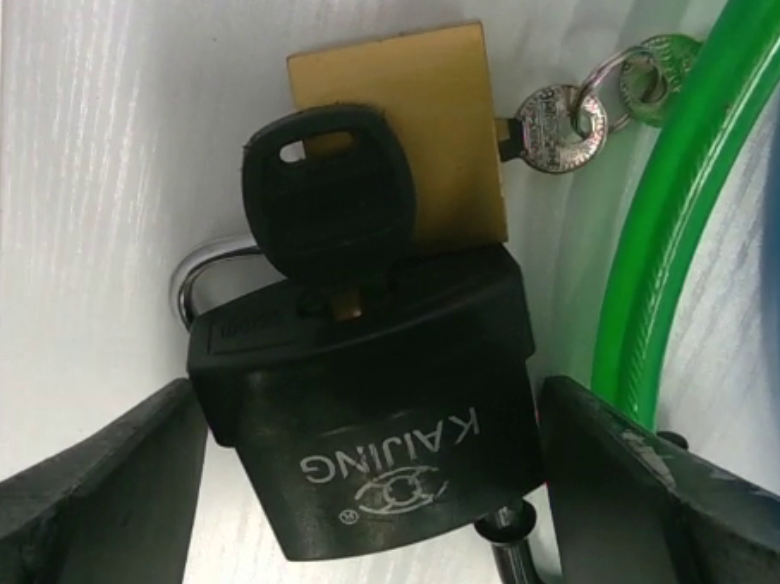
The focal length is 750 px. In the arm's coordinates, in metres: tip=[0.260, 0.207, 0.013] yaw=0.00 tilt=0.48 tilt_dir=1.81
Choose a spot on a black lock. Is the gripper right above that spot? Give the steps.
Black lock: at (368, 409)
Where the gripper would land: (373, 392)
Gap right in the image ≈ 0.002 m
Gap up in the image ≈ 0.013 m (measured parallel to the ground, though from here the point appears below the landing spot)
Image right, in the arm's axes = (cos(yaw), sin(yaw)) = (cos(0.00), sin(0.00)) = (1.000, 0.000)
Image up, in the arm's axes = (-sin(yaw), cos(yaw)) = (0.000, 1.000)
Move = gap right × image right + gap up × image up = 0.002 × (1.000, 0.000) + 0.013 × (0.000, 1.000) = (0.002, 0.013) m
Target = tip + move = (0.260, 0.207) + (0.002, 0.013) = (0.262, 0.220) m
Length of the move = √(0.002² + 0.013²) = 0.013 m
Lined up (within 0.02 m)? 0.013 < 0.02, so yes
